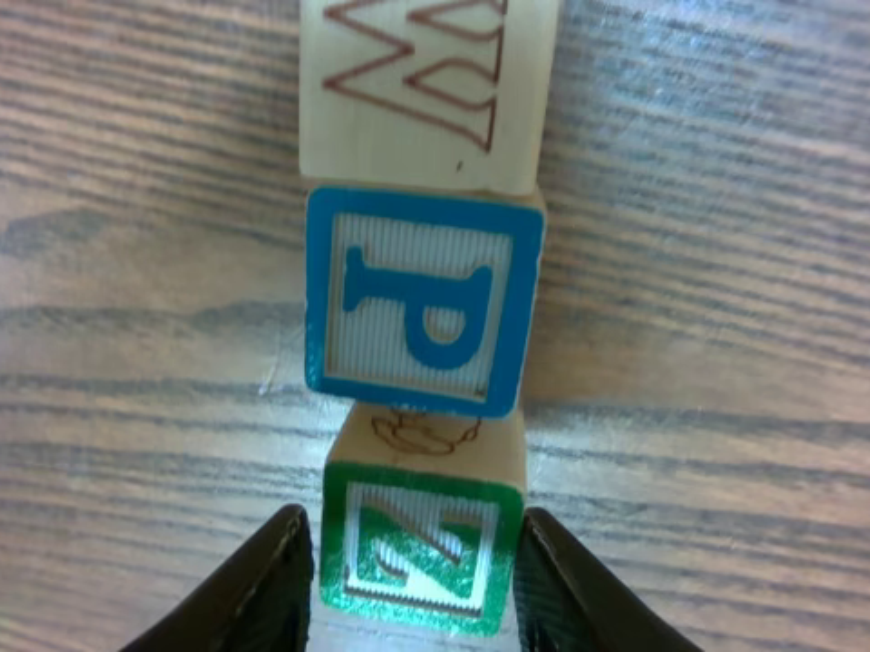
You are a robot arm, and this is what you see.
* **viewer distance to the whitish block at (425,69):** 7 cm
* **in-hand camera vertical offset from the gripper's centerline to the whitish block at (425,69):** 7 cm up
